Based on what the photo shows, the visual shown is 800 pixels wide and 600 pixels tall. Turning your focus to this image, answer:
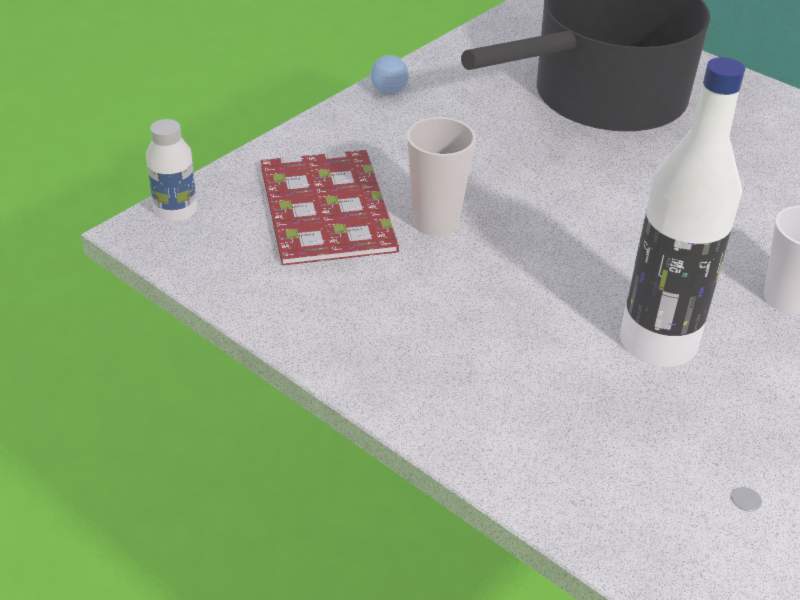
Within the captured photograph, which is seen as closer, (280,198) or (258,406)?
(280,198)

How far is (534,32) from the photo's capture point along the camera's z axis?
1569 mm

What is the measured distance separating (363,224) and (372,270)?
0.067 metres

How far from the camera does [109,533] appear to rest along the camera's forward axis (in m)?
1.723

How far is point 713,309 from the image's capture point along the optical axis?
1.150 metres

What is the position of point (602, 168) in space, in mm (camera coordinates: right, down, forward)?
(236, -153, 1330)

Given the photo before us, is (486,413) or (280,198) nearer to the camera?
(486,413)

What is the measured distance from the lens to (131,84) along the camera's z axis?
2.682 m

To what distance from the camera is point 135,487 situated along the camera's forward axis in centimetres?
179.0

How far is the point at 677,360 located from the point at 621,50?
1.364 ft

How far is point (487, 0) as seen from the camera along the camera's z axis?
305.1 centimetres

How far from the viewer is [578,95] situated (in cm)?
137.7

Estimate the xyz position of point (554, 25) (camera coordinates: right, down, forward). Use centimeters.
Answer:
(18.4, -32.6, 135.9)

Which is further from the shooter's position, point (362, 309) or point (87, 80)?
point (87, 80)

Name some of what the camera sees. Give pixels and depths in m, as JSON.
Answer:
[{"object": "ball", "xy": [389, 74], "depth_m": 1.404}]

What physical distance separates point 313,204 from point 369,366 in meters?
0.248

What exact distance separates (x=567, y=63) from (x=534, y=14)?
273 mm

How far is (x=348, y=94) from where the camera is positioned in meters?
1.435
